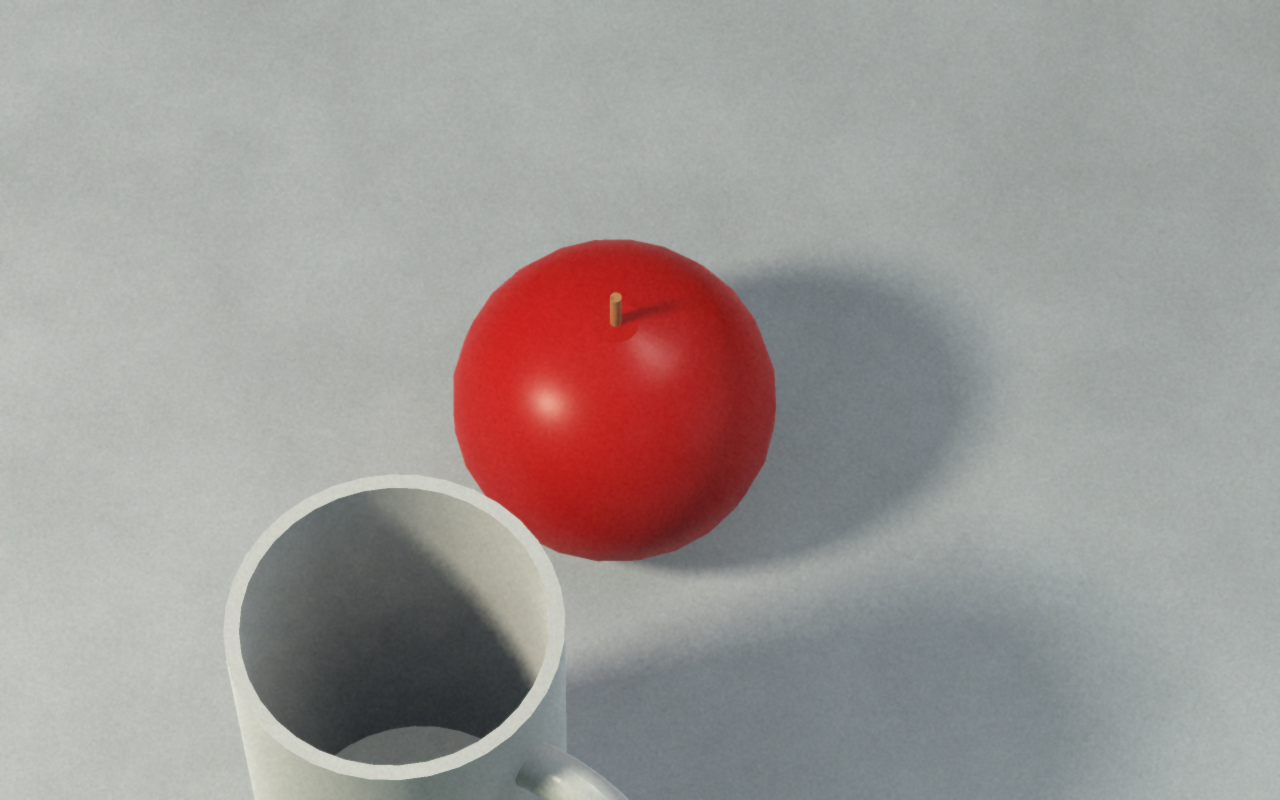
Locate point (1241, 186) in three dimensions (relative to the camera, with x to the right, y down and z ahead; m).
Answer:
(0.150, -0.053, 0.850)

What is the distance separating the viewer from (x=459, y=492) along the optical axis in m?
0.672

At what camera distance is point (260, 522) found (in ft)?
2.619

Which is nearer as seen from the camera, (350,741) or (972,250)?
(350,741)

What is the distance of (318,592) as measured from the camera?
2.290ft

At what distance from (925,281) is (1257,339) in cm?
8.1

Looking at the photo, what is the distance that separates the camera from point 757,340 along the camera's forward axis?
76.6 cm

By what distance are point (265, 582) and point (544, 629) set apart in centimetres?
5.6

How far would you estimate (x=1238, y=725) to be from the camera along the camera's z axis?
0.775 m

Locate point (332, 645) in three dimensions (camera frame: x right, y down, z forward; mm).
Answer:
(-65, 52, 721)

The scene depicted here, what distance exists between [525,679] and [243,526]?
0.355 feet

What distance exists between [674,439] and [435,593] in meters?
0.068

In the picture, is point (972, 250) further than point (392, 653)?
Yes

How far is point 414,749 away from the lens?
76.5cm

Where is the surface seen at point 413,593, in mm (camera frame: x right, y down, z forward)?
(-47, 40, 712)

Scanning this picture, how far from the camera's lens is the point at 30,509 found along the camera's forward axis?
799mm

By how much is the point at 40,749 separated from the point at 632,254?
0.569 feet

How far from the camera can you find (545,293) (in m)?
0.756

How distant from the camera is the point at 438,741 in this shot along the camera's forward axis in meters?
0.766

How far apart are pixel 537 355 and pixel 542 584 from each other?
3.76 inches
